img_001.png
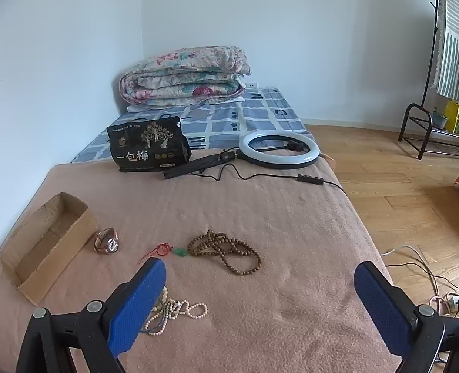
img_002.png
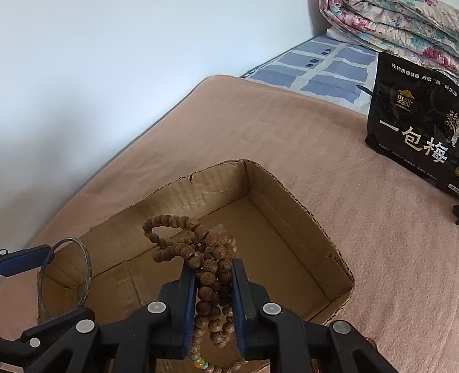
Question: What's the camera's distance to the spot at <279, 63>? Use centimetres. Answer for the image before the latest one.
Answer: 148

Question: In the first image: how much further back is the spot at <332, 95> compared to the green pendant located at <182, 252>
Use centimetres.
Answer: 119

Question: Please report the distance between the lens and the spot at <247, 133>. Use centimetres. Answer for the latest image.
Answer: 36

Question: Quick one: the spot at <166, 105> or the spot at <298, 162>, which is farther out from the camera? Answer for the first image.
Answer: spot at <166, 105>

